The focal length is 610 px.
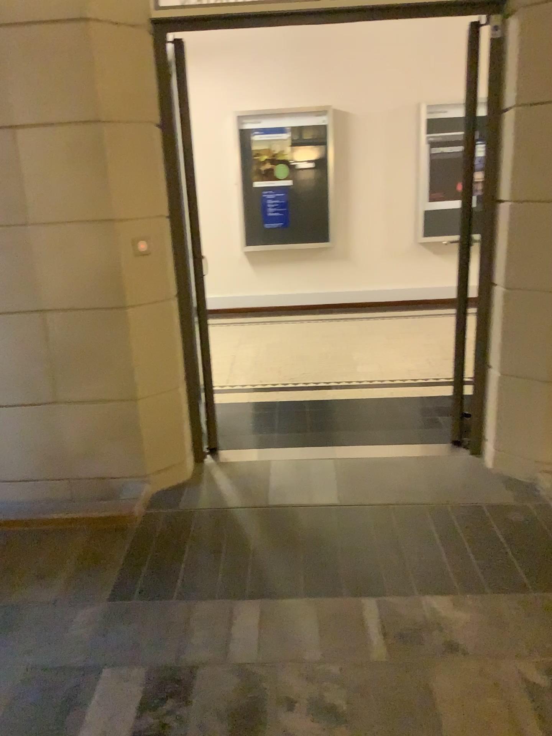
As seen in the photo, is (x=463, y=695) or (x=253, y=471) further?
(x=253, y=471)

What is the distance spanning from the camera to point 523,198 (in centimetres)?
272

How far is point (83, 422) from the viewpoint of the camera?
2.91 m

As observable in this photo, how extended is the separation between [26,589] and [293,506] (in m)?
1.17

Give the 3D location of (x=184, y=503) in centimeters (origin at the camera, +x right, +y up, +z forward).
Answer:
(-43, -68, 288)

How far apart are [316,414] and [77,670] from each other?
2.30 meters

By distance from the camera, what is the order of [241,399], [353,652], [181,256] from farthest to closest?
[241,399]
[181,256]
[353,652]

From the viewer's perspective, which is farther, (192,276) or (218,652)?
(192,276)

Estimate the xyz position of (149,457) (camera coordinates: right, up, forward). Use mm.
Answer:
(-611, -474, 2971)

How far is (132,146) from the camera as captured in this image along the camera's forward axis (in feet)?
8.65

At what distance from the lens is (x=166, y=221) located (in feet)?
9.23

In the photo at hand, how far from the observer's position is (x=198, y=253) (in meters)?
3.13

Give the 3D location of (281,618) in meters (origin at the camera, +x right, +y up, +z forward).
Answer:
(0.02, -0.89, 2.10)

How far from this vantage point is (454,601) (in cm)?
214

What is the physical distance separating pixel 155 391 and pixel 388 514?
1.23m

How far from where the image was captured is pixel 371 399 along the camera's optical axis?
4125 millimetres

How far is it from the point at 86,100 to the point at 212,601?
203 cm

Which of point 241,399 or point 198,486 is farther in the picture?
point 241,399

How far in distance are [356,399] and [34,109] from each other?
8.52ft

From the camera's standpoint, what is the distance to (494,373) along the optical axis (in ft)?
9.76

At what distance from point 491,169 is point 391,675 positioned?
2.16 m

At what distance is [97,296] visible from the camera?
107 inches

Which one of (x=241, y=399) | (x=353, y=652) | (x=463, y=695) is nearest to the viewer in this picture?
(x=463, y=695)
